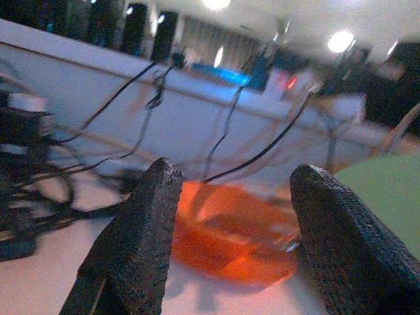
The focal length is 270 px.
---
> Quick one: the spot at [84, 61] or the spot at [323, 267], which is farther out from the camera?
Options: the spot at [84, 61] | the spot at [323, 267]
the spot at [84, 61]
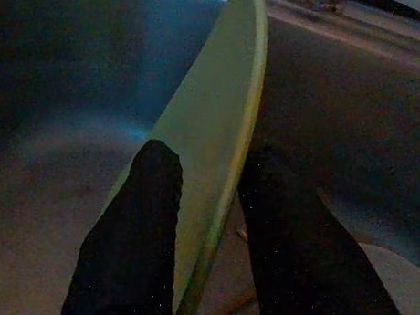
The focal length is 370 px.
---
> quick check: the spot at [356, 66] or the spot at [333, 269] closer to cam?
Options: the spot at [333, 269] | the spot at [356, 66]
the spot at [333, 269]
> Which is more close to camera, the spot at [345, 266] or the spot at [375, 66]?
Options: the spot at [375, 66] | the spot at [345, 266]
the spot at [345, 266]
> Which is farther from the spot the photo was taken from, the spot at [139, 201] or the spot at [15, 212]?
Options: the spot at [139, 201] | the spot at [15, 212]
the spot at [15, 212]
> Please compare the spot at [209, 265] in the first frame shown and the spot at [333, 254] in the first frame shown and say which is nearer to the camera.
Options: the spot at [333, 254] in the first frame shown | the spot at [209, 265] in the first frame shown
the spot at [333, 254] in the first frame shown
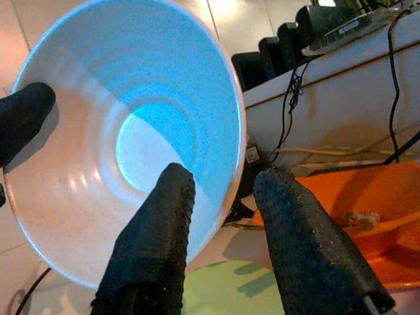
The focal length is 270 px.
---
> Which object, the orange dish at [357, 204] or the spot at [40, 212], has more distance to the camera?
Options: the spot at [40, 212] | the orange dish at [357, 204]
the orange dish at [357, 204]
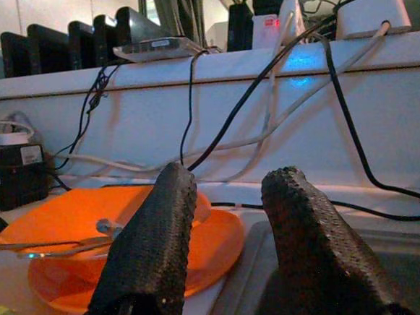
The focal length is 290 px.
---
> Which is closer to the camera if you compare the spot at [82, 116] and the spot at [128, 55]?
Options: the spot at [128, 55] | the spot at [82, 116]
the spot at [128, 55]
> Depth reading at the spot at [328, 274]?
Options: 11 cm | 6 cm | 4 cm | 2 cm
6 cm
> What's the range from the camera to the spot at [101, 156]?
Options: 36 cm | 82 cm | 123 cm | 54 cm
54 cm
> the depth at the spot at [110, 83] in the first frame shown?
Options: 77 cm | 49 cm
49 cm
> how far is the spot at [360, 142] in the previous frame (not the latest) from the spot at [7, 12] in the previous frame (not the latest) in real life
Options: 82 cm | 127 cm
82 cm
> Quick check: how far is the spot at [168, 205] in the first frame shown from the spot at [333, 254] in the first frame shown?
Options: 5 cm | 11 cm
5 cm
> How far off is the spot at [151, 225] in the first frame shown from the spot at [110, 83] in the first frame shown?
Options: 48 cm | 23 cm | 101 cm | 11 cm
48 cm
